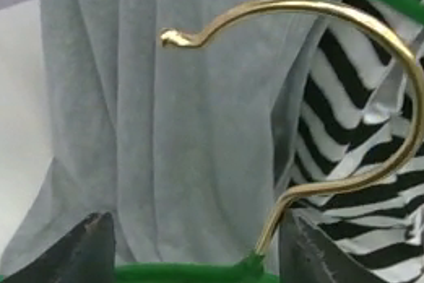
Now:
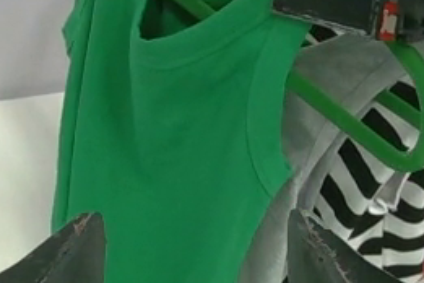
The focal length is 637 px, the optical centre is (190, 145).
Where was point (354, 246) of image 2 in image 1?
[355, 163]
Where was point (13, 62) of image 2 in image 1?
out of view
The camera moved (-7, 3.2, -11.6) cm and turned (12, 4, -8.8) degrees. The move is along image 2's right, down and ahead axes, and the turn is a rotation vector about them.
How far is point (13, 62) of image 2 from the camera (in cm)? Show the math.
Same point in image 1: out of view, so can't triangulate
Depth ≈ 85.6 cm
